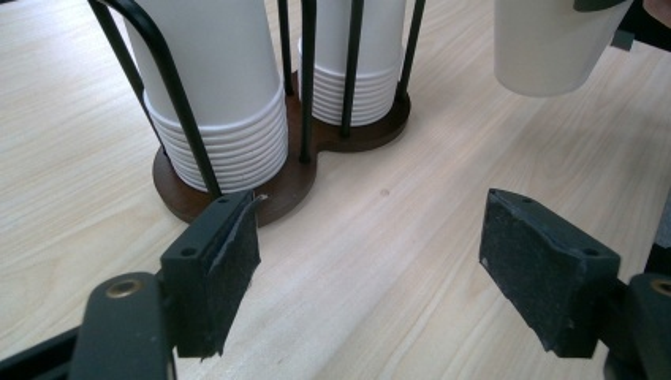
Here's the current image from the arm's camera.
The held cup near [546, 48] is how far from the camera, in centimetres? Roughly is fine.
19 centimetres.
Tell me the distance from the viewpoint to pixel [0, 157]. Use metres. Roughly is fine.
0.23 metres.
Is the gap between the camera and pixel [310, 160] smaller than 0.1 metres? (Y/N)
N.
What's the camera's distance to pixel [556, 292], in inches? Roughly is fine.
3 inches.
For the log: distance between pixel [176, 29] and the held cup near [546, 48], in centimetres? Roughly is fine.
19 centimetres.
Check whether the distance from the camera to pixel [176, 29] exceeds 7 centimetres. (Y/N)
Y.
